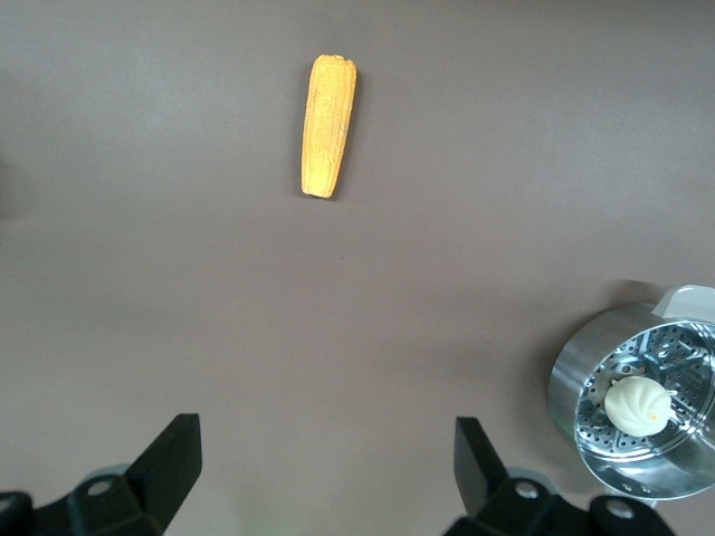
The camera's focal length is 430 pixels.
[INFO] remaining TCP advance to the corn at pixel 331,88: 0.331 metres
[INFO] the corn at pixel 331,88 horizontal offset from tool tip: left: 0.018 metres
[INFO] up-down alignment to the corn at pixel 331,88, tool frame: up: 0.219 metres
